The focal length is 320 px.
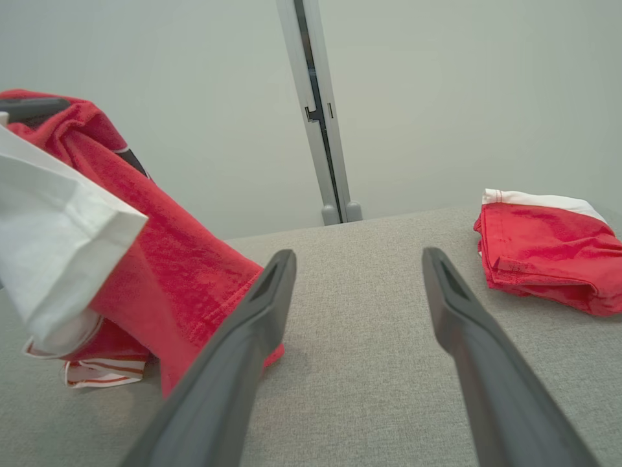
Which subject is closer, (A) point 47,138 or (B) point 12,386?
(A) point 47,138

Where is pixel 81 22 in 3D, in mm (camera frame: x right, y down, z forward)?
(-508, -468, 736)

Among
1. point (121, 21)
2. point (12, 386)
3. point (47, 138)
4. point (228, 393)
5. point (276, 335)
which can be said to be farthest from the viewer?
point (121, 21)

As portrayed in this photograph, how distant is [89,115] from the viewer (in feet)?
0.682

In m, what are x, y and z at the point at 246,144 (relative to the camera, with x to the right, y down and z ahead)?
(-0.161, -0.224, 0.835)

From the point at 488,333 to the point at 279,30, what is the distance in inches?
31.30

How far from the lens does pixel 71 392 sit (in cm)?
33.3

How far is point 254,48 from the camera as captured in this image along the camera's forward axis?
0.726 metres

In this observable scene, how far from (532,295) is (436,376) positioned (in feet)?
0.447

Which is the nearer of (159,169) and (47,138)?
(47,138)

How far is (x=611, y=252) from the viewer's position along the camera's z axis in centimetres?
28.3

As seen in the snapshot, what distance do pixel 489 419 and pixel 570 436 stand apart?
13 millimetres

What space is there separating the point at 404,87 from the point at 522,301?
59.0 centimetres

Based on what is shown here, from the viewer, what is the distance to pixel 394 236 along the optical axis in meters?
0.449

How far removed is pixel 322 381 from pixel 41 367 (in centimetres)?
32.5

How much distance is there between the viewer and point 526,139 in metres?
0.730

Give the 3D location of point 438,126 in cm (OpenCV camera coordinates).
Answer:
(31.0, -26.0, 75.1)

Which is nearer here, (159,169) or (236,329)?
(236,329)

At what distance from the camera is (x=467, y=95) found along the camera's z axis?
0.706 metres

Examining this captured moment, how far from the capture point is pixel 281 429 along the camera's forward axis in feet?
0.826

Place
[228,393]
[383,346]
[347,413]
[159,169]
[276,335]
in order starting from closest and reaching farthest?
[228,393]
[276,335]
[347,413]
[383,346]
[159,169]

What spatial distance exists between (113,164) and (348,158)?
26.37 inches

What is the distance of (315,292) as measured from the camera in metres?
0.374
